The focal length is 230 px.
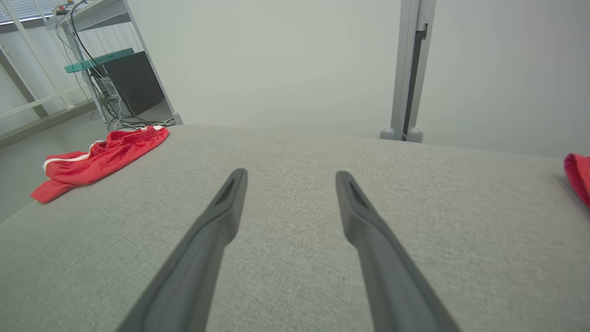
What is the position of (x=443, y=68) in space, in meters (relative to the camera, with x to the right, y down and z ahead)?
(0.348, -0.222, 0.513)

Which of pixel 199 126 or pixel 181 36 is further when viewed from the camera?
pixel 181 36

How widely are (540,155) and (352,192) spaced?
27.55 inches

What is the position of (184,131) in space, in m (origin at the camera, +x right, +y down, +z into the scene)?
(-0.274, -0.082, 0.562)

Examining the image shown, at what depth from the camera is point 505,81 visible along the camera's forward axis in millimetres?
469

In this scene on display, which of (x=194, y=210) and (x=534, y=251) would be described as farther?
(x=194, y=210)

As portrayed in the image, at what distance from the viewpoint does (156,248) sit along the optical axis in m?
0.246

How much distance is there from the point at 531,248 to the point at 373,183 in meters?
0.151

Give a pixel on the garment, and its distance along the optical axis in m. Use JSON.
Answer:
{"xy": [99, 157], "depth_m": 0.434}

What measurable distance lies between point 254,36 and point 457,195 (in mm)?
672

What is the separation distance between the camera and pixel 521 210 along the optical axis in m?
0.216

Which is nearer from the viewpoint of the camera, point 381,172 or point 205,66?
point 381,172

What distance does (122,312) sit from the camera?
19.7cm

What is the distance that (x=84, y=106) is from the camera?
256.9 cm

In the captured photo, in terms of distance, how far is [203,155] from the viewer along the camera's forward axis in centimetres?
41.0

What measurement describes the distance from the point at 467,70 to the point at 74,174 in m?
0.839

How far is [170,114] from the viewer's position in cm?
181.3

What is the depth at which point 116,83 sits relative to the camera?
179.2 centimetres
